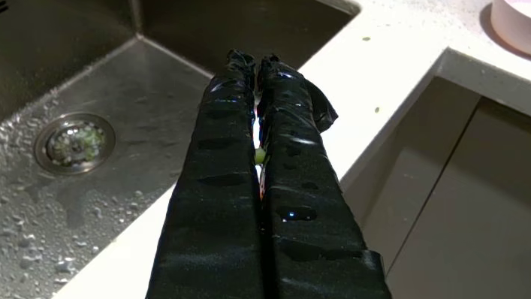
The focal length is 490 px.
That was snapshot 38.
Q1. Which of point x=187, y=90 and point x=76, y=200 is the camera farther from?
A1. point x=187, y=90

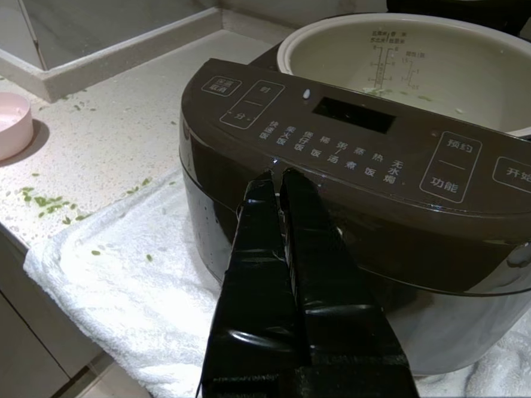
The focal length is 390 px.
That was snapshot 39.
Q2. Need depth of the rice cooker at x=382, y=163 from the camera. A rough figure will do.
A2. 19 centimeters

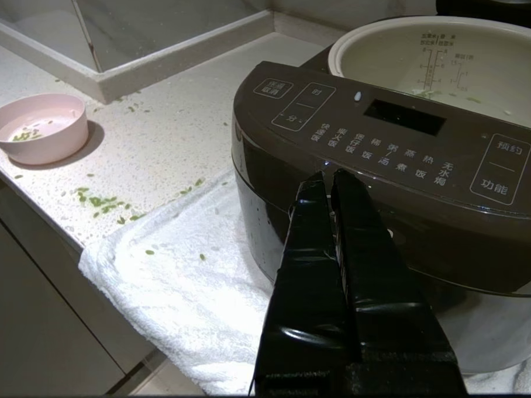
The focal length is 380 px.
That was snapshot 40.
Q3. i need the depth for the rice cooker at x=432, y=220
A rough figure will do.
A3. 16 centimeters

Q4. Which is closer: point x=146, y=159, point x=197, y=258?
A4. point x=197, y=258

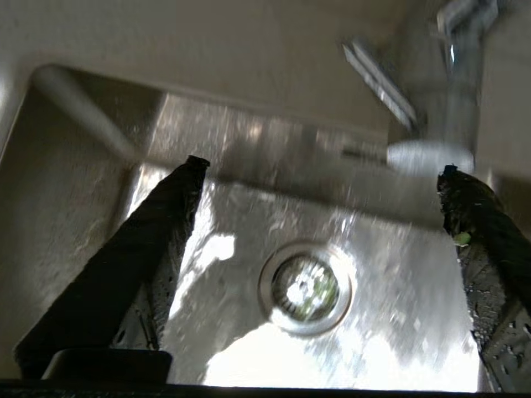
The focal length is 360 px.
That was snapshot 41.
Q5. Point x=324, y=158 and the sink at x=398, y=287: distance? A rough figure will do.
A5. 22 centimeters

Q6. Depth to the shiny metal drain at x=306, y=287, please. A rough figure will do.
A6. 44 centimeters

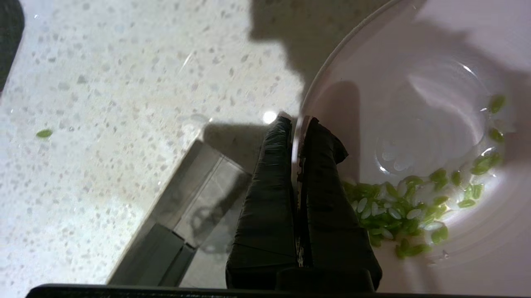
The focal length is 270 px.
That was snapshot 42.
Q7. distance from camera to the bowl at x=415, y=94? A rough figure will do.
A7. 15 centimeters

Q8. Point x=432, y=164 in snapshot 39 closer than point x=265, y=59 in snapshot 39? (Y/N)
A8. Y

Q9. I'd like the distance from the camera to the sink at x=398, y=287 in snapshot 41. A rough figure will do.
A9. 44 centimeters

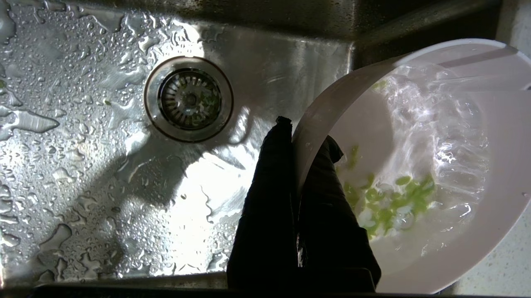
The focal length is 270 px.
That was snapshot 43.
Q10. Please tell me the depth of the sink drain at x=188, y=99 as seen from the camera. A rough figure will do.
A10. 37 centimeters

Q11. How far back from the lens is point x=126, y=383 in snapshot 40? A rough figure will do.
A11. 110 centimeters

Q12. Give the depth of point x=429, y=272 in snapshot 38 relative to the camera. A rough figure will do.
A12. 81 centimeters

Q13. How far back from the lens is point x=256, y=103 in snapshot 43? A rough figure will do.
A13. 39 centimeters

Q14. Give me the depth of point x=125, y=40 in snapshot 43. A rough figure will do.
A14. 33 centimeters

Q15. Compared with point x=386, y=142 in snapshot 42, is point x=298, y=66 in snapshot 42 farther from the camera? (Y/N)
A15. N

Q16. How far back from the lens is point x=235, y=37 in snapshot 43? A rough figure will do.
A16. 36 centimeters

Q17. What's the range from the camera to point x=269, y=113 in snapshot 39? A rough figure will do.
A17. 22 centimeters

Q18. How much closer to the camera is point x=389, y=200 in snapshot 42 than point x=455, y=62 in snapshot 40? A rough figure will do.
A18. 25 centimeters

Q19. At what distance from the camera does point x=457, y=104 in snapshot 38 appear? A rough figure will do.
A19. 57 centimeters

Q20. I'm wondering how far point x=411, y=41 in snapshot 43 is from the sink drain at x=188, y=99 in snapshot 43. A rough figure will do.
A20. 28 centimeters

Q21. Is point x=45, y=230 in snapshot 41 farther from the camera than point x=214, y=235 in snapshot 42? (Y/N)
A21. Y

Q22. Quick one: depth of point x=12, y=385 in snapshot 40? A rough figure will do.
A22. 82 centimeters

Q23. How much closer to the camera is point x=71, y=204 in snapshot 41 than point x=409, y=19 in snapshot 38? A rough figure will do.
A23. 22 centimeters

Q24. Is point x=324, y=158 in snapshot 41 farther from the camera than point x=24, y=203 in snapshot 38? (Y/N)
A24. N

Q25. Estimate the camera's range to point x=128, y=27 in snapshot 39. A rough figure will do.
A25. 66 centimeters

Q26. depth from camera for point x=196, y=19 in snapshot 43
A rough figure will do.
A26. 34 centimeters

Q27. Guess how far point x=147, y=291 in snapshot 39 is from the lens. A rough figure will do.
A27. 35 centimeters

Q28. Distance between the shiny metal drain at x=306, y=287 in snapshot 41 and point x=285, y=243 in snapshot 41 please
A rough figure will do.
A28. 6 centimeters

